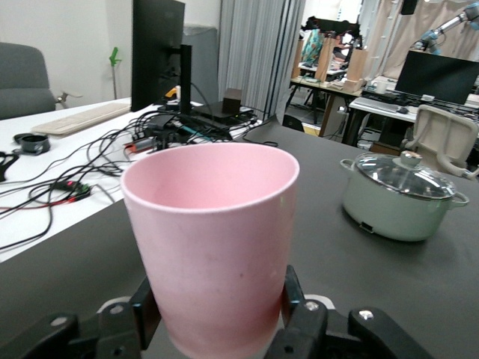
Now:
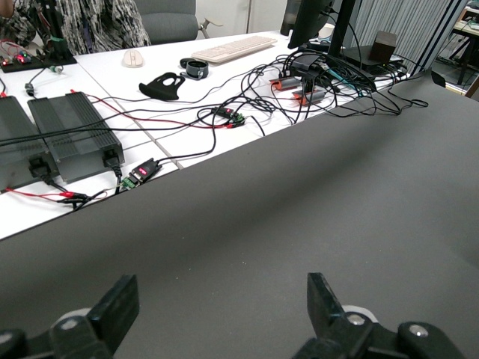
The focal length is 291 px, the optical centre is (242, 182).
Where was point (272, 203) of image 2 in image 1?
[117, 277]
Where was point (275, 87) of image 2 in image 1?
[130, 151]
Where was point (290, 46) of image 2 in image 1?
[133, 109]
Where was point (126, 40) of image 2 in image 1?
out of view
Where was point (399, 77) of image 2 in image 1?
[252, 124]
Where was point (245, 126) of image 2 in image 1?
[92, 197]
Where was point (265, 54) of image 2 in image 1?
[122, 120]
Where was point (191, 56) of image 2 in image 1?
[31, 130]
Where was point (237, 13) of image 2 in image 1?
[102, 83]
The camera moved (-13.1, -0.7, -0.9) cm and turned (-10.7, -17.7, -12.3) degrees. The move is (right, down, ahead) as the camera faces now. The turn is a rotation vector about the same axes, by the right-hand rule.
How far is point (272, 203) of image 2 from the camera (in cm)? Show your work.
Same point in image 1: (117, 277)
Lens distortion: small
With the camera's turn undone = (117, 277) rotated by (10.7, 17.7, 12.3) degrees = (206, 198)
Parallax in x = 206 - 272 = -66 px
Pixels from centre = 206 - 242 = -36 px
Depth = (focal length × move right - pixels from centre × move ahead) / parallax = (291 × (-13.1) - (-36) × (-0.9)) / (-66) = (-3812.1 - 32.4) / (-66) = -3844.5 / (-66) = 58.2 cm
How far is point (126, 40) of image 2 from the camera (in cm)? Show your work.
Same point in image 1: out of view, so can't triangulate
Estimated depth ≈ 131.9 cm
